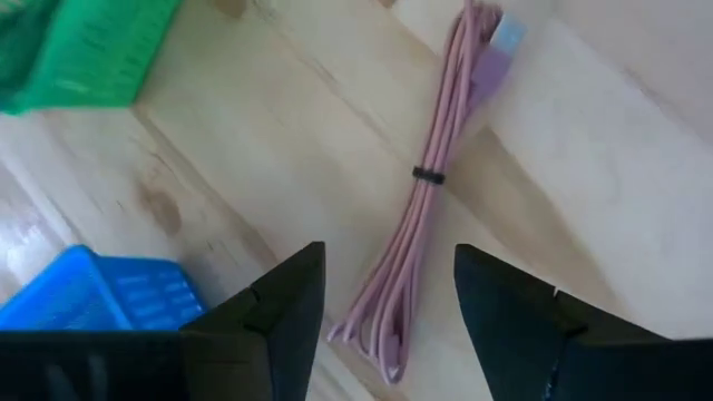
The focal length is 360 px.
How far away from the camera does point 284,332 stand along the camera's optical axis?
0.066 m

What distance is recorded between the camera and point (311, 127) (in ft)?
0.602

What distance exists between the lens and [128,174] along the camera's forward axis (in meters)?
0.207

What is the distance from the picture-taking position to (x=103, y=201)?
0.693 feet

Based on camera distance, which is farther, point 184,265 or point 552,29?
point 184,265

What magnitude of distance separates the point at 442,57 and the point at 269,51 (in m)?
0.090

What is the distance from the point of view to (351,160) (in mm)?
179

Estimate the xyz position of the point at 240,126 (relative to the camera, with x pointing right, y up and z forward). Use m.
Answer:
(-0.064, 0.042, 0.192)

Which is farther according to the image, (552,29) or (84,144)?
(84,144)

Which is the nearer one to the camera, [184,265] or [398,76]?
[398,76]

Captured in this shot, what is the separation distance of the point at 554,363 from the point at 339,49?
0.541ft

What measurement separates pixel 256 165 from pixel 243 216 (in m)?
0.028

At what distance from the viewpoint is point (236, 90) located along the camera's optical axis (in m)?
0.193

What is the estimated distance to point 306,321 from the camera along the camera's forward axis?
0.082m

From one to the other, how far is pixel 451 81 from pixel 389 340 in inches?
4.75

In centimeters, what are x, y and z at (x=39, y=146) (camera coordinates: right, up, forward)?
(-20.0, 3.6, 22.3)

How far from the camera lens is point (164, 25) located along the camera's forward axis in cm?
19.6
